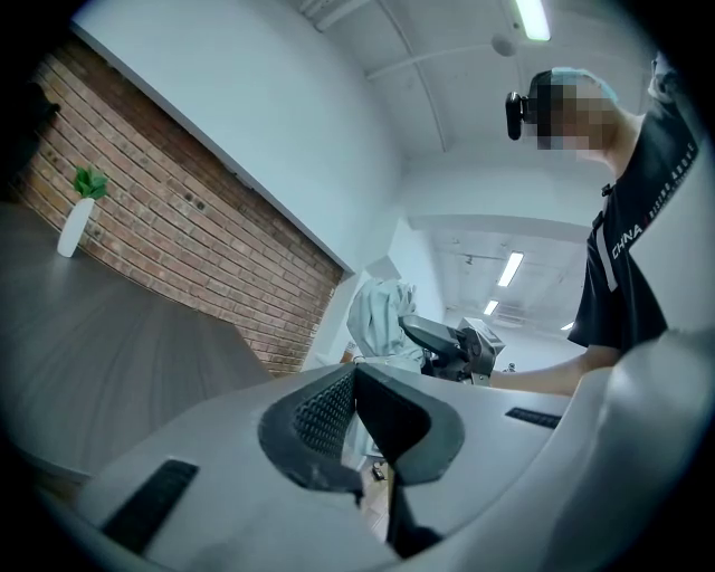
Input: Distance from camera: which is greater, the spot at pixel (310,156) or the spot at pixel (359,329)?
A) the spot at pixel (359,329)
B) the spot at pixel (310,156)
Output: B) the spot at pixel (310,156)
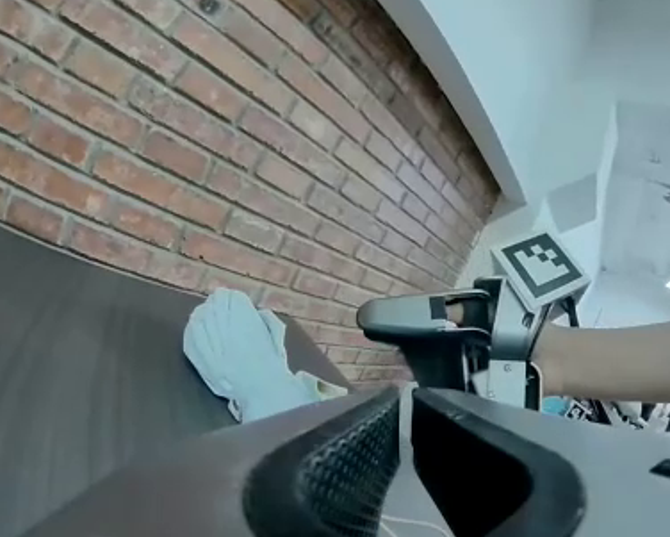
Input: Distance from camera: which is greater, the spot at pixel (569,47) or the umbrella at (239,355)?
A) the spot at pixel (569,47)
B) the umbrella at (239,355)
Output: A) the spot at pixel (569,47)
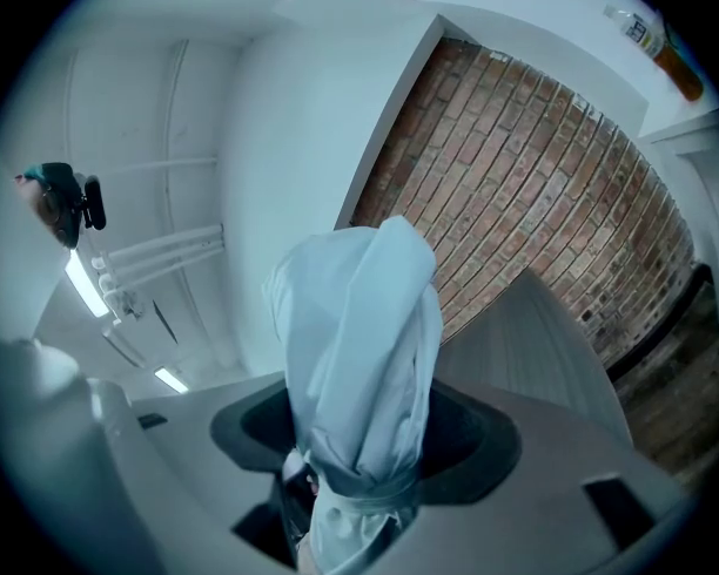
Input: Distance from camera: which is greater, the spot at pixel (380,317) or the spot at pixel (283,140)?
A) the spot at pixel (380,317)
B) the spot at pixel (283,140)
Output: B) the spot at pixel (283,140)
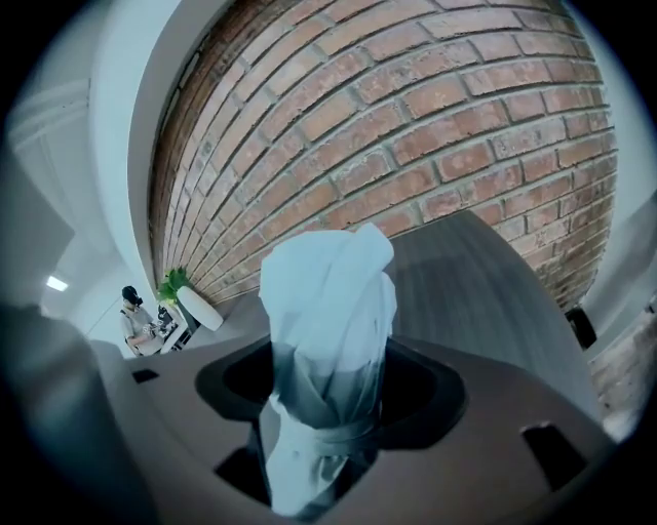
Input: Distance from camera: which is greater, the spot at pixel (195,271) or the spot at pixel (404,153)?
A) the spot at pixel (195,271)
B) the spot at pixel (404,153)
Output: A) the spot at pixel (195,271)
